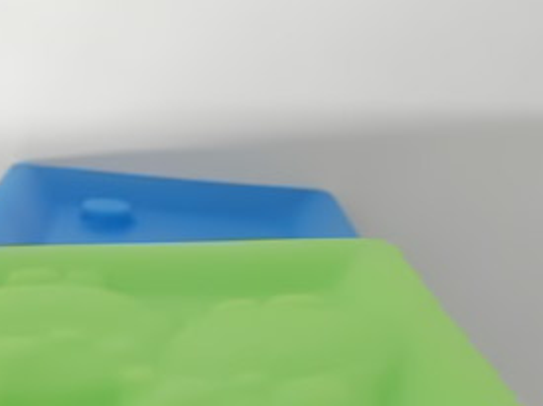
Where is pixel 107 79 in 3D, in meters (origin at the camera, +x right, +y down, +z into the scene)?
(-0.027, -0.020, 0.162)

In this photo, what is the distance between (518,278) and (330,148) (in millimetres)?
40

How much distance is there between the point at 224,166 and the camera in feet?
0.546

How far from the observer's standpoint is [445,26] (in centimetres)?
16.5

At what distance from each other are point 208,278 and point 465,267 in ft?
0.282

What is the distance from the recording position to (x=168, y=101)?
0.536 ft

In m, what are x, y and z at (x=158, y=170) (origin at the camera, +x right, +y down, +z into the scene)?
(-0.019, -0.005, 0.166)

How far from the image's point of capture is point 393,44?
0.165 metres

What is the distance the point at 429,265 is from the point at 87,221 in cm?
6.1

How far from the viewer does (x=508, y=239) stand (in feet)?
0.569

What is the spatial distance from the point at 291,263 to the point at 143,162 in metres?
0.069

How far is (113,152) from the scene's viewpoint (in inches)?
6.47

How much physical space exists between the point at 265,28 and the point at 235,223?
3.4 cm

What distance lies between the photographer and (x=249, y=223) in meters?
0.150

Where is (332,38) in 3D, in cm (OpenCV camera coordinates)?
(1.0, -2.6, 16.3)

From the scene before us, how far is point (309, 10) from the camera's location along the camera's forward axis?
162 millimetres

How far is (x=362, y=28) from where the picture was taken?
6.44 inches
